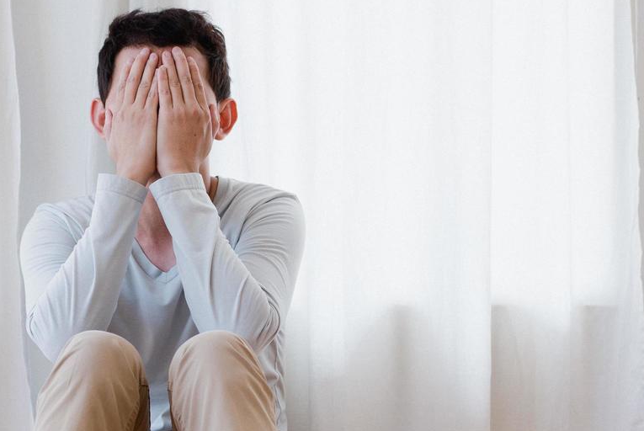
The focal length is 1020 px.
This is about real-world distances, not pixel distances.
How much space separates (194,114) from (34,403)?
69 cm

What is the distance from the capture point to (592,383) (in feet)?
6.31

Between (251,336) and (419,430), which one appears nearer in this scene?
(251,336)

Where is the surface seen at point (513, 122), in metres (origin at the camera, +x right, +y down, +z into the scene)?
(0.37, -0.18, 1.95)

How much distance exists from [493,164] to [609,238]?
10.3 inches

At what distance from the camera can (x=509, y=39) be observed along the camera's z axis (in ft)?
6.41

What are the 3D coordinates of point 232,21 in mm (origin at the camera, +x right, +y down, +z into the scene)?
(-166, -362, 1938)

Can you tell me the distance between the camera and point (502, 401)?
6.37ft

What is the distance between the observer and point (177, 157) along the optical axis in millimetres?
1620

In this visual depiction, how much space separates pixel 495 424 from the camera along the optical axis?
194cm

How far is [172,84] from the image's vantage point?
1.66 m

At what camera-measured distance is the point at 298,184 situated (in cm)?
194

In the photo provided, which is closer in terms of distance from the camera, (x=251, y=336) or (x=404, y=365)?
(x=251, y=336)

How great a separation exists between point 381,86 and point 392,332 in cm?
46

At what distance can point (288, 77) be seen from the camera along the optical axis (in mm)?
1949

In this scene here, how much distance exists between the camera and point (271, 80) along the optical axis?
6.33 feet

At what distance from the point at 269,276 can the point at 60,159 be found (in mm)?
596

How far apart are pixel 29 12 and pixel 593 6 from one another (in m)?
1.08

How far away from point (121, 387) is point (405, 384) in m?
0.70

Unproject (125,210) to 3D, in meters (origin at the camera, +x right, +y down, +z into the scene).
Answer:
(-0.30, -0.01, 1.58)
